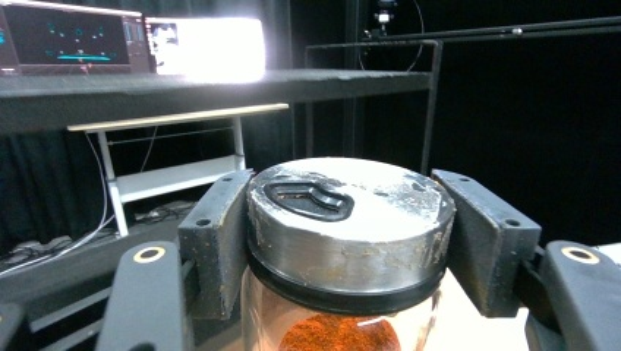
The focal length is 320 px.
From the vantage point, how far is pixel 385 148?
157.2cm

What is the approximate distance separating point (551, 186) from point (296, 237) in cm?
124.0

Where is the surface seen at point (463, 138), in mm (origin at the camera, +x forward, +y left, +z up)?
(1252, -613, 146)

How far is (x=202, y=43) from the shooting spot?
6.429 ft

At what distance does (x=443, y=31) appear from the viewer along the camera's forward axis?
129.3cm

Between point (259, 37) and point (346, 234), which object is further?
point (259, 37)

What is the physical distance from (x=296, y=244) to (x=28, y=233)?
97.02 inches

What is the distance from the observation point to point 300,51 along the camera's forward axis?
1.501 metres

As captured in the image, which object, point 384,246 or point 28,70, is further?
point 28,70

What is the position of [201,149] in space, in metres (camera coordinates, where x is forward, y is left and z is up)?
(2.001, 0.678, 0.159)

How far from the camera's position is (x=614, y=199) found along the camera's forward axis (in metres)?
0.902

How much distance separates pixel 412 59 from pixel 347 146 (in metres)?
0.525

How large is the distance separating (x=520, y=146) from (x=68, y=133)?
7.409 ft

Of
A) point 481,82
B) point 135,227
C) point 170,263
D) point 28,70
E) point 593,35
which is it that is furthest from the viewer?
point 135,227

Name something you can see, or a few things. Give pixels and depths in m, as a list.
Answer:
- jar (350, 242): 0.068 m

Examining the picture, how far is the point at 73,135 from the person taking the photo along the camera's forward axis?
1.843 m

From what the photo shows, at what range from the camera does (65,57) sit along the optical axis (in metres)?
1.573

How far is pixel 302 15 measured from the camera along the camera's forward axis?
1.451 metres
